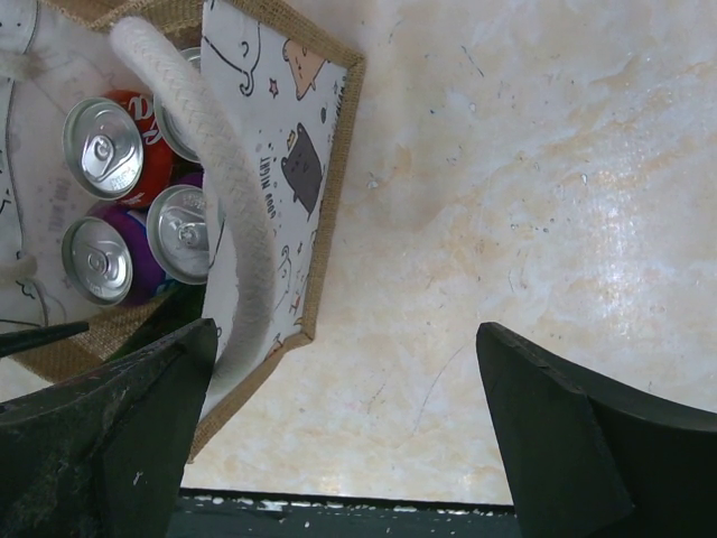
To be in line with the bag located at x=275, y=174, the fingertips should slide 1.6 inches to the left.
Measured from the fingertips, the red can located at x=118, y=154 is 6.8 inches away.
Of the two candidates, the pale loop handle located at x=140, y=45 and the purple can located at x=110, y=266, the one nearest the TCP is the pale loop handle.
